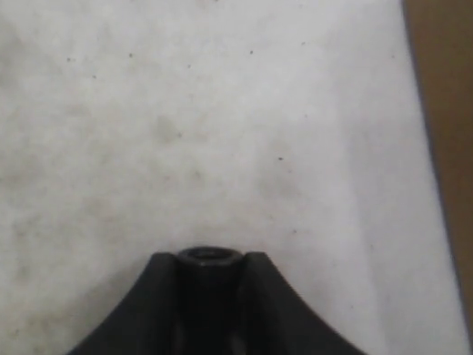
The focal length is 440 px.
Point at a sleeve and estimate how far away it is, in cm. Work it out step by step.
Position in the image: (209, 323)
Edge pixels: (179, 322), (239, 322)
Span in the image = 239 − 179 = 60 px
Real span ≈ 1.4 cm
Distance = focal length × real span ÷ span in the image = 440 × 1.4 ÷ 60 = 10.3 cm
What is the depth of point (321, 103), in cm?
12.9
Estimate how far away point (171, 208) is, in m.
0.12
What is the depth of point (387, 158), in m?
0.14
